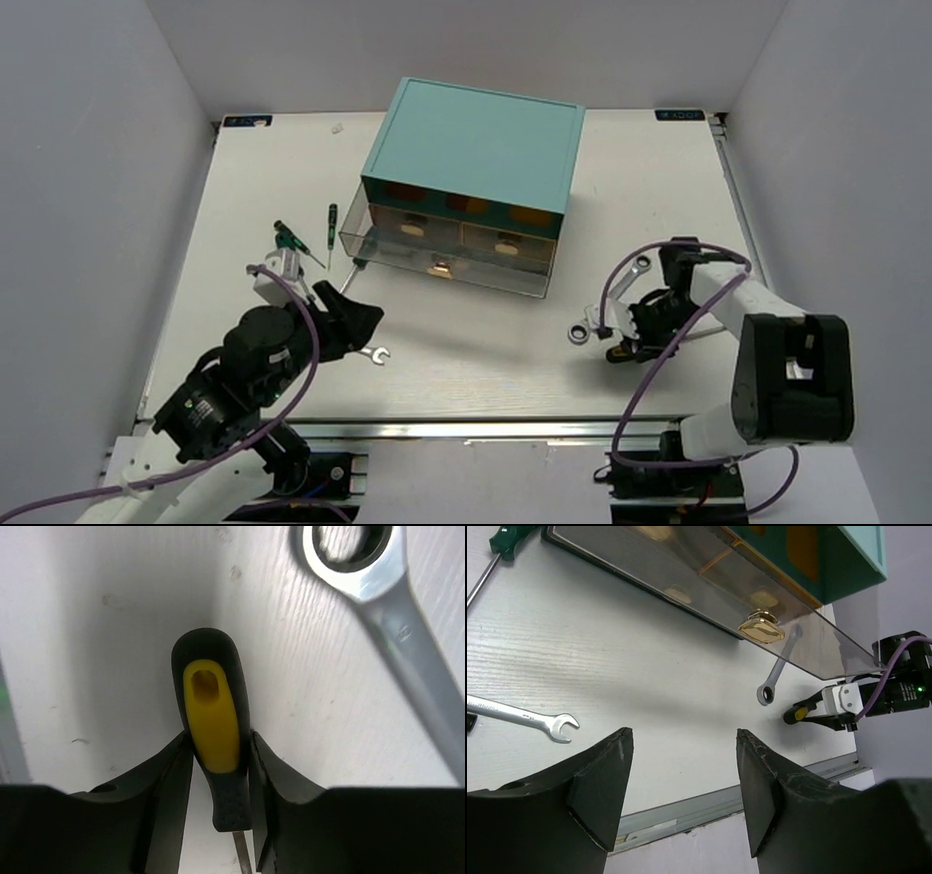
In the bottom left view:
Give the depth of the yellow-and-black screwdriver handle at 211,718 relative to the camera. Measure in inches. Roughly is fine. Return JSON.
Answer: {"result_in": 4}
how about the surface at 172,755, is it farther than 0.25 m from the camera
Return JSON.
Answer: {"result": false}
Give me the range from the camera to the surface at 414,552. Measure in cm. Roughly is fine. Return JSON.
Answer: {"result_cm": 11}
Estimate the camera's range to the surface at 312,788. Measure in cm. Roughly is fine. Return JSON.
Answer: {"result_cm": 7}
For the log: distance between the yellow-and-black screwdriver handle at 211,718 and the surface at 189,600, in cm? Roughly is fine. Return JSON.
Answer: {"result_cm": 5}
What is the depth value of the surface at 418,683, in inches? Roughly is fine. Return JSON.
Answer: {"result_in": 5}
